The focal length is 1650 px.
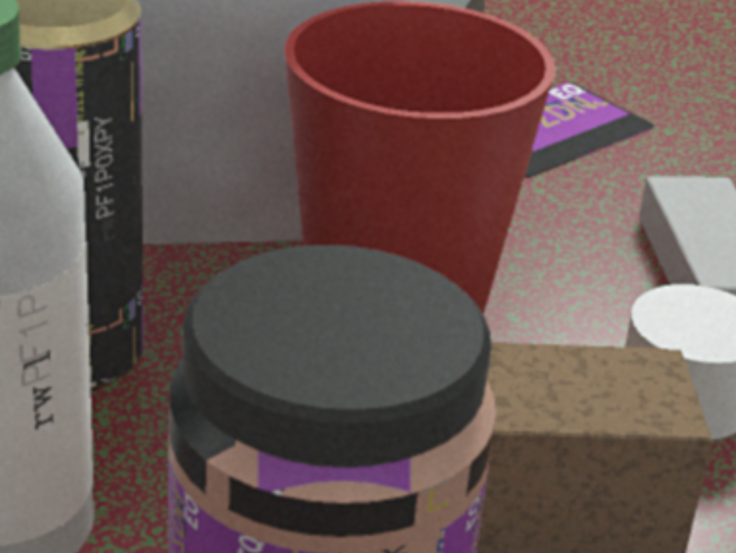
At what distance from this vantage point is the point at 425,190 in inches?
21.06

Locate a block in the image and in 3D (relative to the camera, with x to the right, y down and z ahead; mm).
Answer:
(713, 242), at (132, -13, 633)

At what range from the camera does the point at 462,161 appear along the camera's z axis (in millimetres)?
531

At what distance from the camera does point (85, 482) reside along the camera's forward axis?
485mm

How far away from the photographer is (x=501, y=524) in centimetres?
49.6

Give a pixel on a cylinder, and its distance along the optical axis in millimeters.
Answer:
[707, 345], 551 millimeters

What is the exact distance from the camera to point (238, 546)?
345mm

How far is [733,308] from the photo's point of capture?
571 millimetres

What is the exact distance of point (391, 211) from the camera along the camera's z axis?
1.776 feet

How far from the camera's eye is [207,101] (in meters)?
0.61
